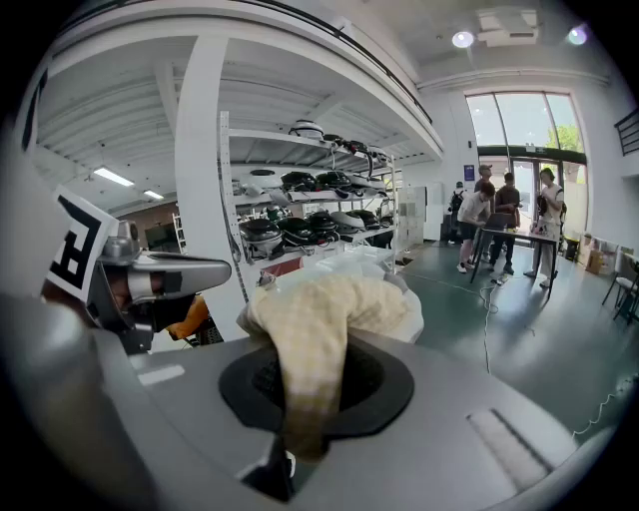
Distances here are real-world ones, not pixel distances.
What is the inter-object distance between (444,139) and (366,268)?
471.2 centimetres

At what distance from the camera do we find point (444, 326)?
3.542ft

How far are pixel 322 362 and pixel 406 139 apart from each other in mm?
3828

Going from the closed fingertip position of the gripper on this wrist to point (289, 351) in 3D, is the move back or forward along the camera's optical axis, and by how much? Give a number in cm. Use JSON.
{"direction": "back", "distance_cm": 2.8}

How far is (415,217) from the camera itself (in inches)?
156.71

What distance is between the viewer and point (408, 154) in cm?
370.4

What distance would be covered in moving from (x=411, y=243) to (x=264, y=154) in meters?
4.505

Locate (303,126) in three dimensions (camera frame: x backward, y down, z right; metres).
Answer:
(-0.987, -0.997, -0.152)

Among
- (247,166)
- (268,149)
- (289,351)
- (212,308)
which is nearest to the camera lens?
(289,351)

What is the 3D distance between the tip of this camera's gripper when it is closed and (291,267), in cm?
213.3

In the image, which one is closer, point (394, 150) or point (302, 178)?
point (302, 178)

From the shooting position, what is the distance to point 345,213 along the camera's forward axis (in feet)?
5.342

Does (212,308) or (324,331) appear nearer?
(324,331)

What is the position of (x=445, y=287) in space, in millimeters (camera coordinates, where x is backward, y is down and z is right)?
(-1600, 461, 1589)

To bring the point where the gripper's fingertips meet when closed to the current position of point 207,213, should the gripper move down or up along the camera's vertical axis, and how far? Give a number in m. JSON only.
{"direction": "up", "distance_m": 0.247}

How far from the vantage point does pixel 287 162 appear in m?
1.436

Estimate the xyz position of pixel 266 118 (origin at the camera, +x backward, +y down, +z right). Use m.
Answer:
(-1.702, -1.959, -0.820)

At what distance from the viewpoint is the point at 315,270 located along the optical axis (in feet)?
5.630

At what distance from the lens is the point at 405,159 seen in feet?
13.003

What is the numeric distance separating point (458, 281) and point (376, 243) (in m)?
1.435

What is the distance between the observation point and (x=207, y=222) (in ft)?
2.095

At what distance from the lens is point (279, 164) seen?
4.638 ft

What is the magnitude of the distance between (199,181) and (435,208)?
16.034 feet

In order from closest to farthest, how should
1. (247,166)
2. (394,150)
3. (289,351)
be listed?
(289,351) < (247,166) < (394,150)

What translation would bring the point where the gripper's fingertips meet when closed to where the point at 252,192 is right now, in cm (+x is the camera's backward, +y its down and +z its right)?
(-67.6, -39.6, -39.2)

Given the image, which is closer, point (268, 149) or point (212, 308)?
point (212, 308)

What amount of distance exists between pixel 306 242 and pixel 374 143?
11.112 ft
